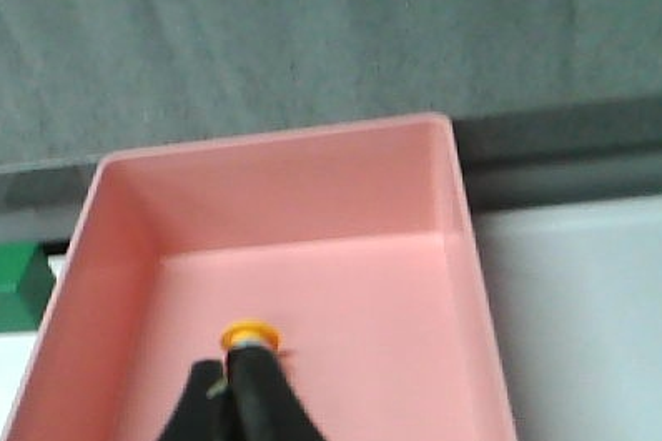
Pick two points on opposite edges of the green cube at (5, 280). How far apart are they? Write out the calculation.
Actual size ≈ 6.4 cm
Edge pixels: (5, 243), (5, 331)
Apparent size = 331 - 243 = 88 px
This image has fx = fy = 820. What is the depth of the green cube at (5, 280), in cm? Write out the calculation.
Distance from the camera = focal length × actual size / apparent size = 820 × 6.4 / 88 = 59.6 cm
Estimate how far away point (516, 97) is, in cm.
54.5
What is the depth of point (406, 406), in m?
0.482
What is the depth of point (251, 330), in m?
0.533
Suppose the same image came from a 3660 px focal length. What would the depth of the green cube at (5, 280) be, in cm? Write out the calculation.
Distance from the camera = focal length × actual size / apparent size = 3660 × 6.4 / 88 = 266.2 cm
